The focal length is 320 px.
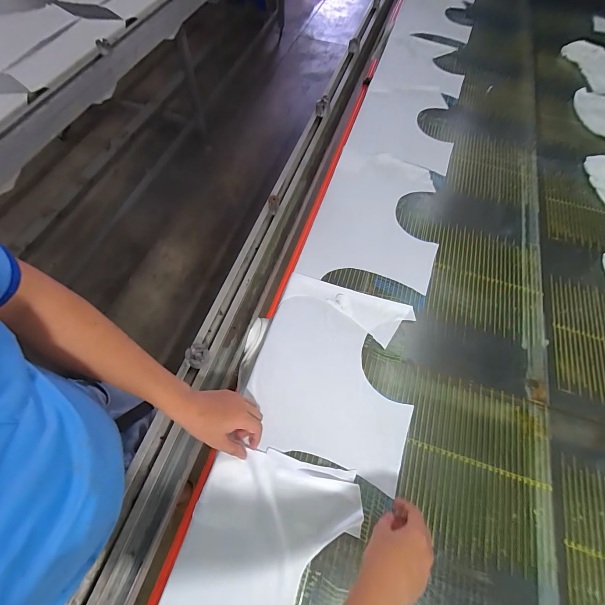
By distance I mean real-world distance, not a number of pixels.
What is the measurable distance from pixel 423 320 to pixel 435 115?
2.480 ft

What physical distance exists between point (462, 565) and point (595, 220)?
2.909ft

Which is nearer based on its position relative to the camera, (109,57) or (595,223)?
(595,223)

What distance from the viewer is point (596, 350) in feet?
2.17

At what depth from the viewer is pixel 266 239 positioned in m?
0.73

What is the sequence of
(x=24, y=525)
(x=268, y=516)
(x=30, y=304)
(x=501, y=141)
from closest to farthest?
(x=24, y=525) < (x=30, y=304) < (x=268, y=516) < (x=501, y=141)

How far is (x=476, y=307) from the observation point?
697 millimetres

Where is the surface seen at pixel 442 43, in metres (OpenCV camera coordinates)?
(0.566, -1.049, 1.289)

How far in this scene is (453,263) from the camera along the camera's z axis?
2.453ft

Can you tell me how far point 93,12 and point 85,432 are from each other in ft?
5.90

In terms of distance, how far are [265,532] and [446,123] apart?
1195mm

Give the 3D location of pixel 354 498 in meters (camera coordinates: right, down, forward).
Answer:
(0.082, 0.314, 0.509)

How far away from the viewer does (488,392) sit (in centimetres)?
61.1

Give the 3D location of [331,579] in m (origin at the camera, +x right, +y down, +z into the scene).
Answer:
(0.043, 0.405, 0.465)

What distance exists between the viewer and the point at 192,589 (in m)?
0.45

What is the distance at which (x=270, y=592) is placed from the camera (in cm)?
45.4

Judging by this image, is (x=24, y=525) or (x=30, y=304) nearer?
(x=24, y=525)

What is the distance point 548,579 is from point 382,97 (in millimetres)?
1264

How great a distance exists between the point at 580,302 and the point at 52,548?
0.97 m

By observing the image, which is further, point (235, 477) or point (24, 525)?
point (235, 477)

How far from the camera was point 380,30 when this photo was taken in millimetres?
1457

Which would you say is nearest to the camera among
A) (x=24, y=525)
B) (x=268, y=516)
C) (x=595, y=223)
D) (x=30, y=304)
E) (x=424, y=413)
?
(x=24, y=525)

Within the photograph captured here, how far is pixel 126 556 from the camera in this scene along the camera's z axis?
0.47 meters
